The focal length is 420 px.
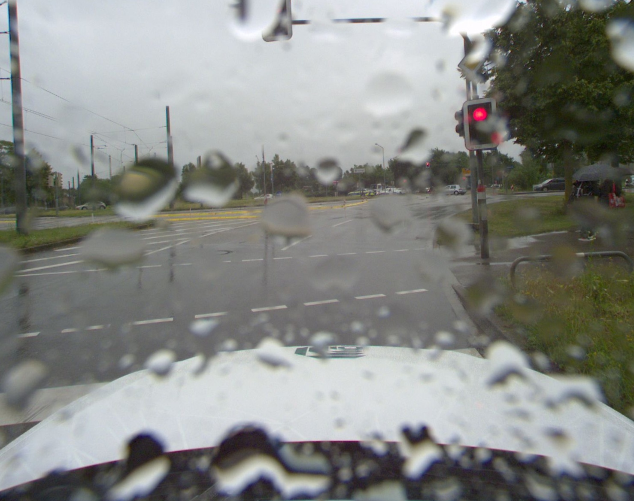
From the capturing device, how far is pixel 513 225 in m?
13.8

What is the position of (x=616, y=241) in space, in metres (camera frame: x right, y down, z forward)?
(6.70, -0.24, 9.26)

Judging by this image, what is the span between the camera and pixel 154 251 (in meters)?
10.5

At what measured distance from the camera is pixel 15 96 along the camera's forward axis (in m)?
14.1

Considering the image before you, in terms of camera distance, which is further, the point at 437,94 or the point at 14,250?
the point at 14,250

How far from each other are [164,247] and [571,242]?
10.1m

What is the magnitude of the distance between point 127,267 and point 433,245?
278 inches

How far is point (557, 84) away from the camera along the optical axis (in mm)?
13871

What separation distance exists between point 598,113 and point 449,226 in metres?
6.59

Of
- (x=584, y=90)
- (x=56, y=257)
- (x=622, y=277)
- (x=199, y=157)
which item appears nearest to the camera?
(x=622, y=277)

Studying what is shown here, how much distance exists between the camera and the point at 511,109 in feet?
49.9

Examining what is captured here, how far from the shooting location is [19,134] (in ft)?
46.9

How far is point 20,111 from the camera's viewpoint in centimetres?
1425

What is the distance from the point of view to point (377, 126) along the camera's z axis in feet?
141

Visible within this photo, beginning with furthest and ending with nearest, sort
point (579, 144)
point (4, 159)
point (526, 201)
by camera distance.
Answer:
1. point (4, 159)
2. point (526, 201)
3. point (579, 144)

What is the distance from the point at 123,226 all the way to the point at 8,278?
8782 mm

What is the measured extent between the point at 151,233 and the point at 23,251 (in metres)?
4.87

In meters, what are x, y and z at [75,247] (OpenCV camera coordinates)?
(-6.73, -0.16, 11.85)

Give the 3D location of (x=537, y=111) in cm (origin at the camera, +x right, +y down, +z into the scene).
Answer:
(818, -511, 1471)

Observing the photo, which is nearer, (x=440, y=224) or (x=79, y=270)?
(x=79, y=270)

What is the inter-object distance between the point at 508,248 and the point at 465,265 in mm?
2252

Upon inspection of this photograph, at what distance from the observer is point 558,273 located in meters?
5.12

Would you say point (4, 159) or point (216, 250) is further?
point (4, 159)
